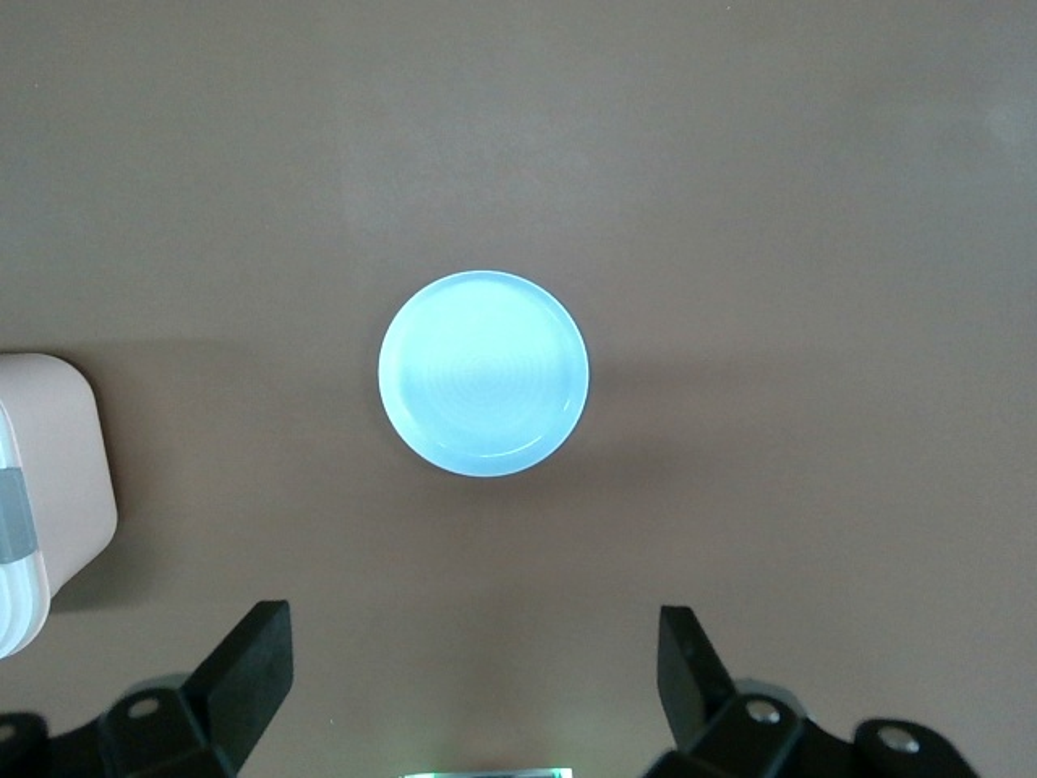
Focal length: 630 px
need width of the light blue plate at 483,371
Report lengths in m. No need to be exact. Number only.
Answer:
0.18
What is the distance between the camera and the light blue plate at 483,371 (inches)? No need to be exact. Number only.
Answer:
22
